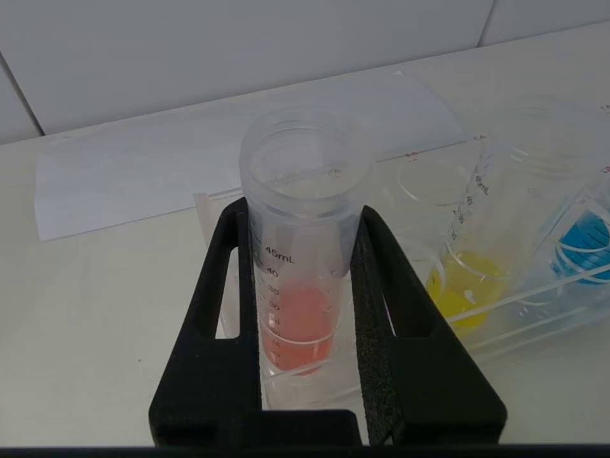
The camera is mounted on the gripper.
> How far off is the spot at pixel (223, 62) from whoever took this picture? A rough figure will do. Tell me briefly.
321 mm from the camera.
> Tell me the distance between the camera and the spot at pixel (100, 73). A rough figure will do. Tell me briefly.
290 mm from the camera.
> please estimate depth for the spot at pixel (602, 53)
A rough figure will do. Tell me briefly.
401 mm or so.
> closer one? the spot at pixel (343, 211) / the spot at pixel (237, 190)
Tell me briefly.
Pretty sure it's the spot at pixel (343, 211).
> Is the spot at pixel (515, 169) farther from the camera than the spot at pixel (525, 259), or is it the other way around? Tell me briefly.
It's the spot at pixel (525, 259).
